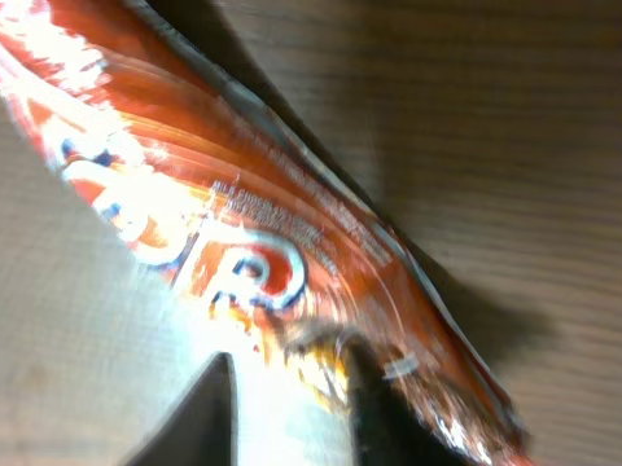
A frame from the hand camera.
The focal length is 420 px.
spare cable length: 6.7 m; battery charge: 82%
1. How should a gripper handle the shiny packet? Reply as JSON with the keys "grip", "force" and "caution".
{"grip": "close the fingers across the packet's narrow width", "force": "gentle", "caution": "the glossy film may slip or crumple, and squeezing hard could crush what is inside"}
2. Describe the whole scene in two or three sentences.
A shiny orange-red packet with pale, blue-edged lettering lies diagonally across a brown surface with a wood-like grain. Strong glare washes out part of the packet and the surface at the lower left. Dark, blurry shapes that are probably the gripper's fingers show at the bottom edge.
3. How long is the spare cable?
6.7 m
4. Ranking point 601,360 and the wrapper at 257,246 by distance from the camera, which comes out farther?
Point 601,360
